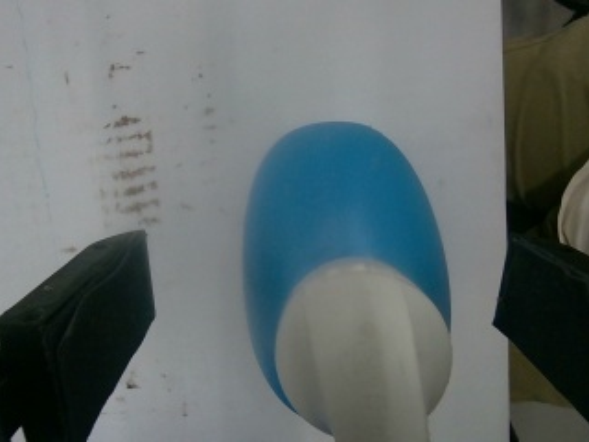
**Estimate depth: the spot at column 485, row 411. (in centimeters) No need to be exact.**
27 cm

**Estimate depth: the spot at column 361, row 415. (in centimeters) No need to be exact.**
7 cm

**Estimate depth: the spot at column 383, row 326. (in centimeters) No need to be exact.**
7 cm

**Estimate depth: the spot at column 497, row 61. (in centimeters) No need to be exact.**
25 cm

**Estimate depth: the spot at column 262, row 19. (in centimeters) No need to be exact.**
25 cm

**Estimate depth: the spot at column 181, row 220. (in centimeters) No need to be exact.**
26 cm

